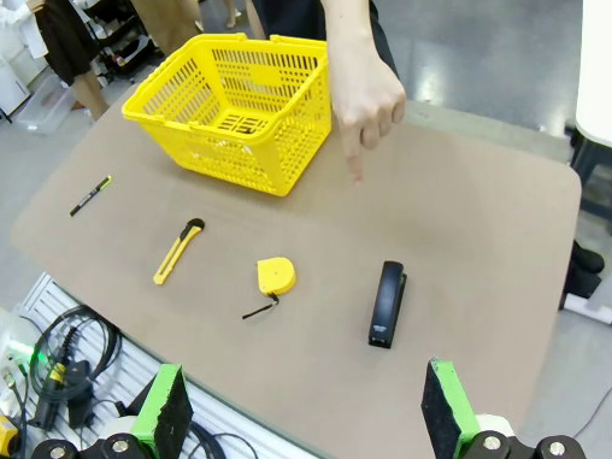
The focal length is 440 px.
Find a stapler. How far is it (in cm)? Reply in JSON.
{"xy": [388, 304], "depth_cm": 58.0}
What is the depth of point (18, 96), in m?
3.38
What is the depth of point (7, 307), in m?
2.07
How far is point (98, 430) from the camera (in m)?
0.77
